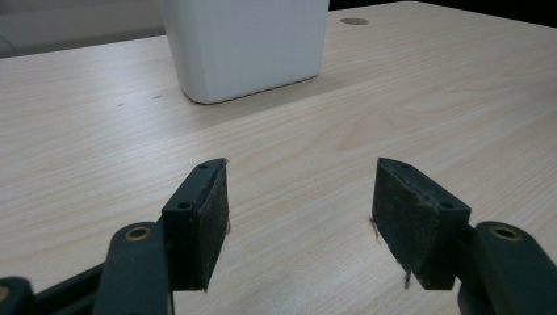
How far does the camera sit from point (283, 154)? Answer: about 203 mm
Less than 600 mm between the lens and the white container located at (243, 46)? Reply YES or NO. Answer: YES
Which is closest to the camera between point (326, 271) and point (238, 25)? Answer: point (326, 271)
